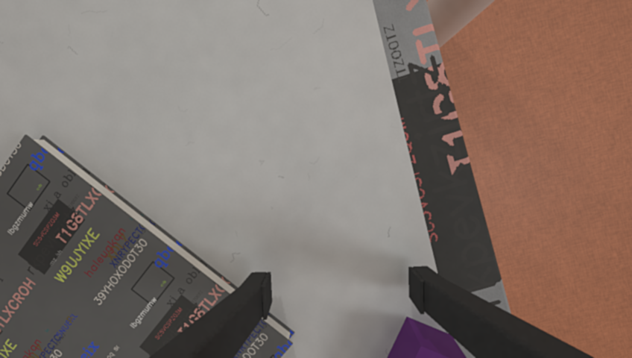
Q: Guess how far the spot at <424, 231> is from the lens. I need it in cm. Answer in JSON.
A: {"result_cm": 16.6}
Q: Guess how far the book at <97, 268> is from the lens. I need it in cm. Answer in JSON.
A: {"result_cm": 16.2}
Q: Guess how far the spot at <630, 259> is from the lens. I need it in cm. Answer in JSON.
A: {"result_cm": 81.2}
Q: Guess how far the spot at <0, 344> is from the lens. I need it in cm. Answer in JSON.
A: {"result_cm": 16.8}
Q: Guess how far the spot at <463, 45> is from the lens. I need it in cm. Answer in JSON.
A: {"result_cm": 76.9}
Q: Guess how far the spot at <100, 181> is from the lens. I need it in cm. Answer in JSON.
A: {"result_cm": 16.7}
